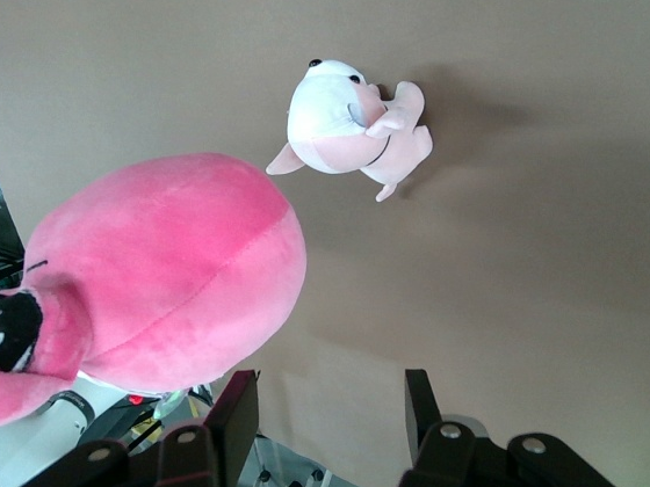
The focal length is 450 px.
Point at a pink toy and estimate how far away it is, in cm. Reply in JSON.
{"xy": [164, 274], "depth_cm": 21.9}
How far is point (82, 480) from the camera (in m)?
0.10
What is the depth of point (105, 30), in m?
0.80
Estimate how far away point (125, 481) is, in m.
0.10
